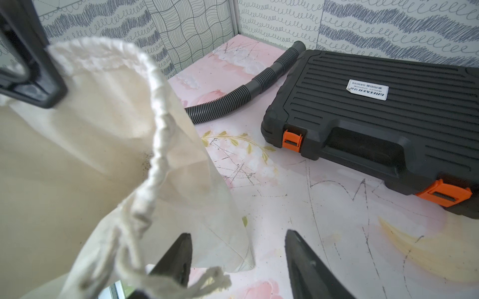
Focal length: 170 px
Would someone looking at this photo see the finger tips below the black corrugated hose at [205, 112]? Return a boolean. true
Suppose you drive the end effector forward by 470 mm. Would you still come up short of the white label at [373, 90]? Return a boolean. false
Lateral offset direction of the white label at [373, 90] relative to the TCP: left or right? right
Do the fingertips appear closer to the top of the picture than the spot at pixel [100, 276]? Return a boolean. true
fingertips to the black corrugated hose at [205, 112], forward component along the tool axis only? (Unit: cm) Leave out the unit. 37.1
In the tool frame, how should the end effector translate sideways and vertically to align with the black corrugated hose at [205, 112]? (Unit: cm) left: 8.8, down: 3.7
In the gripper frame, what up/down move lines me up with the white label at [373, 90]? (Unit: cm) up: 3.1
